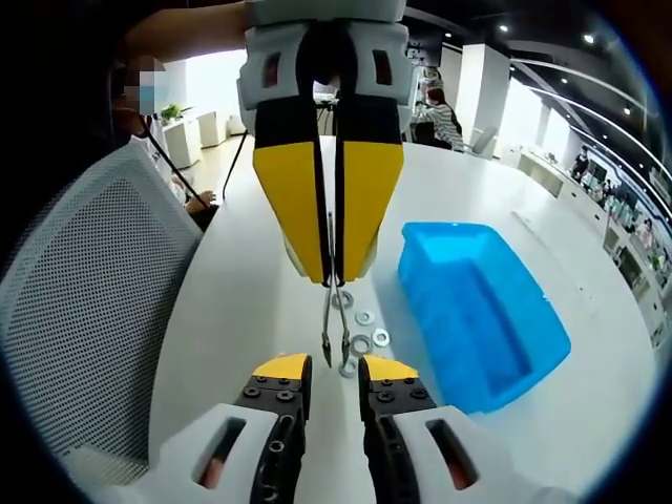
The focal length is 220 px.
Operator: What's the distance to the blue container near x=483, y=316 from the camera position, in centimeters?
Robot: 17.7 cm
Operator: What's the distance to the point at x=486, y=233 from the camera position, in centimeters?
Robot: 20.7 cm
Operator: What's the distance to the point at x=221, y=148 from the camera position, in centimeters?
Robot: 307.3 cm
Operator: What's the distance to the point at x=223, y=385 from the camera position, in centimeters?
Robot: 12.4 cm
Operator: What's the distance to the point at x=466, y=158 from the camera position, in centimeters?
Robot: 65.6 cm
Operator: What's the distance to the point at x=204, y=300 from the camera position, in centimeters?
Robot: 17.6 cm
